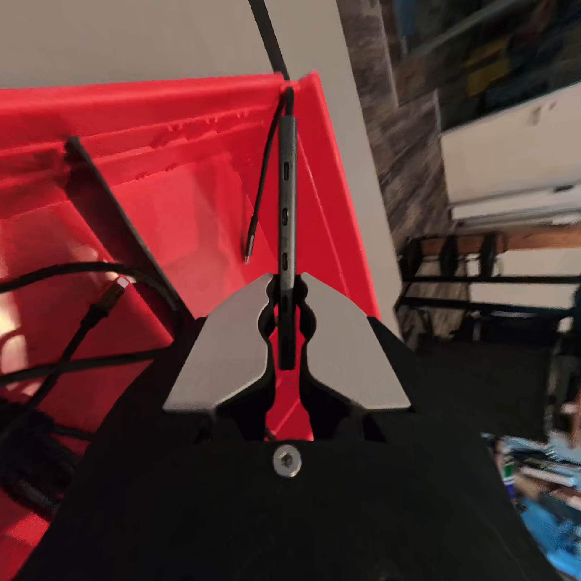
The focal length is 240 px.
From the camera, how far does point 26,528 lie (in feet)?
0.472

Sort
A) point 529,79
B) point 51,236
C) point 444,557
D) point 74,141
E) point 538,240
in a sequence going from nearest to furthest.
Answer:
point 444,557 < point 74,141 < point 51,236 < point 538,240 < point 529,79

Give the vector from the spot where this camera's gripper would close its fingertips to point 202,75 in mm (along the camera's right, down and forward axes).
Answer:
(-73, -176, 62)

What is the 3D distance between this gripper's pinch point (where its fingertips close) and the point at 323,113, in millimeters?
116

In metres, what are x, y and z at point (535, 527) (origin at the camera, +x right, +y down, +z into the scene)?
(3.884, 3.764, 3.865)

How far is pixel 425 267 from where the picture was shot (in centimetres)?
290.9

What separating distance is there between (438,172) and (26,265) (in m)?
3.908

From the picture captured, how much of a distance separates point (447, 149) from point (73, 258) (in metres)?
4.083

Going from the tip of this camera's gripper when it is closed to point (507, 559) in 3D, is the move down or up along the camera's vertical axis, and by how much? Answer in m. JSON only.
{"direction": "down", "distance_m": 0.049}

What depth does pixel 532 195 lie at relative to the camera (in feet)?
9.500

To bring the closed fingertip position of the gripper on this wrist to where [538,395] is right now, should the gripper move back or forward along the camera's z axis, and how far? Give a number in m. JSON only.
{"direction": "forward", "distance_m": 0.739}

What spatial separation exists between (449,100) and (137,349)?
453.4 cm

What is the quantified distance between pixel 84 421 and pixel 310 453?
0.185m

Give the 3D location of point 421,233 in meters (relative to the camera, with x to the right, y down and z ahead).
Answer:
(1.478, -0.641, 2.754)

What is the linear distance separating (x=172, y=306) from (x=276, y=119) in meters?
0.133

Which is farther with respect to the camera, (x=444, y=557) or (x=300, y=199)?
(x=300, y=199)

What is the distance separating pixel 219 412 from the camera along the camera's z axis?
0.064 meters

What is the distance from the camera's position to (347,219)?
0.653 feet

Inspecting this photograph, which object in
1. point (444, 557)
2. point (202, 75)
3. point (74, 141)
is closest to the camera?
point (444, 557)

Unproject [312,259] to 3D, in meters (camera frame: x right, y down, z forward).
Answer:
(0.022, -0.031, 0.242)

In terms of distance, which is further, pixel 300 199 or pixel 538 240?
pixel 538 240

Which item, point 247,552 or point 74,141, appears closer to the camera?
point 247,552

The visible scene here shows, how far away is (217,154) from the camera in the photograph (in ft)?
0.703

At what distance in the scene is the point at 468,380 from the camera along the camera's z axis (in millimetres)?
963

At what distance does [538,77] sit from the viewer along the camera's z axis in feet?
9.302

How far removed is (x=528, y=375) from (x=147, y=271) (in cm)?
123.2

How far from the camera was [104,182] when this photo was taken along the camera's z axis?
0.095 m
